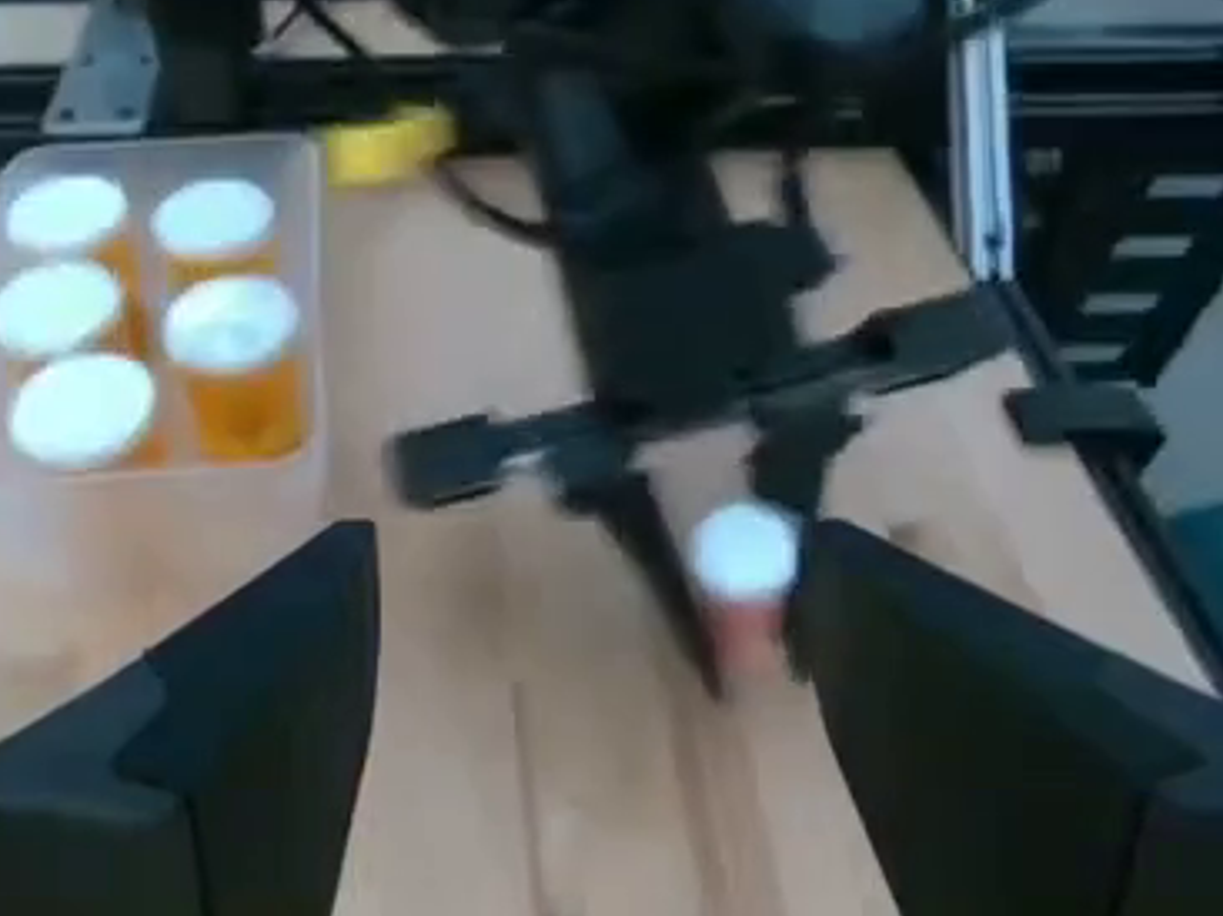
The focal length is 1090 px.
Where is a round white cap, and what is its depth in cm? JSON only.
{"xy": [81, 406], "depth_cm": 33.7}
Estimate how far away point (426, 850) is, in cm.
30.8
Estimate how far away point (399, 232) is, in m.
0.505
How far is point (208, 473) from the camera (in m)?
0.327
